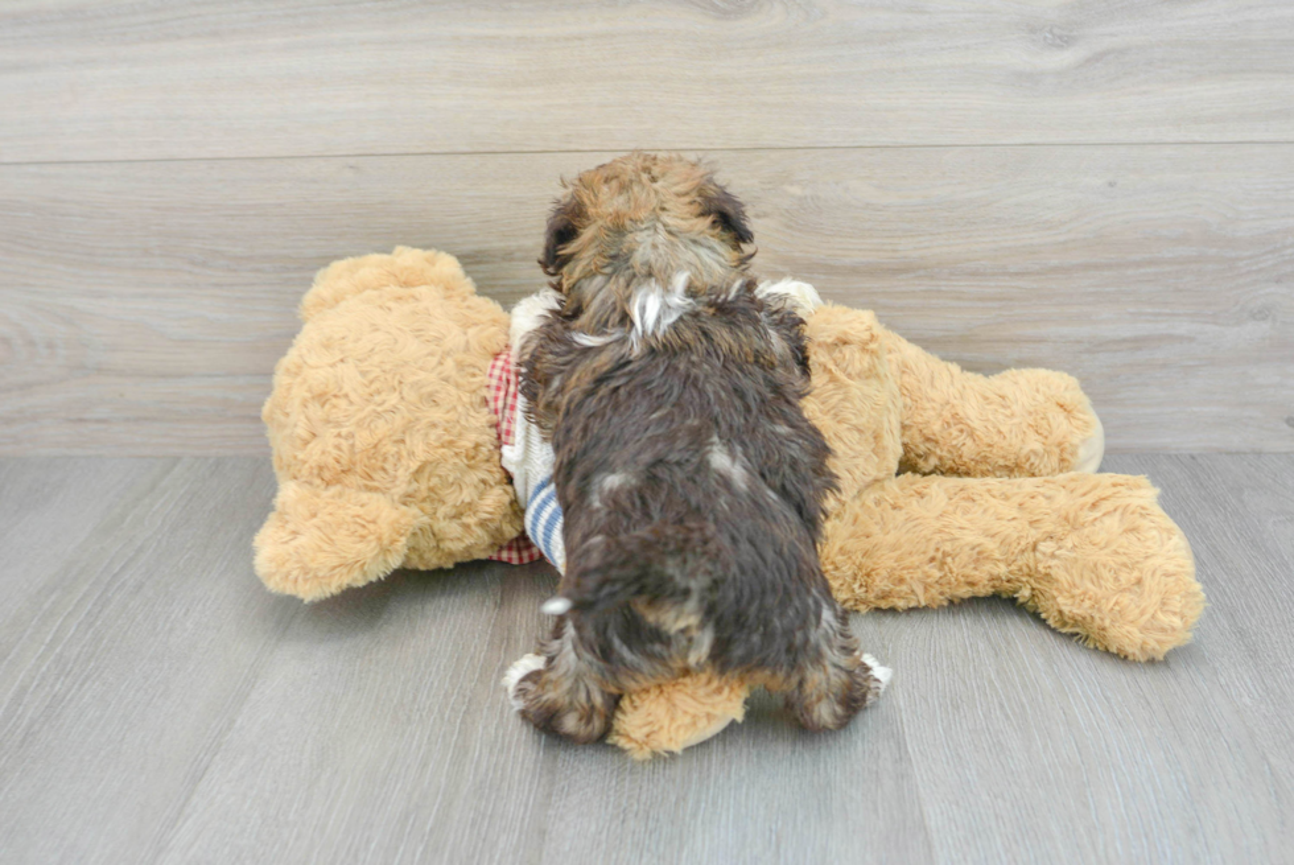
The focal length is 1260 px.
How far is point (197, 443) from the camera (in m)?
0.791
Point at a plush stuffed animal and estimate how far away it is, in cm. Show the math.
Pixel: (869, 399)
Edges: (268, 419), (1186, 544)
Apparent span = √((1186 - 268)² + (544 - 419)²) = 926 px
Physical span ≈ 45.9 cm
Depth = focal length × physical span / apparent span = 1260 × 45.9 / 926 = 62.5 cm
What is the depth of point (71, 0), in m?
0.667
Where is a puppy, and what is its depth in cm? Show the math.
Pixel: (676, 462)
Edges: (637, 153), (708, 668)
Apparent span = √((708 - 637)² + (668 - 153)²) = 520 px
Physical span ≈ 22.1 cm
Depth = focal length × physical span / apparent span = 1260 × 22.1 / 520 = 53.5 cm
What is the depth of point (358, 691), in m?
0.589
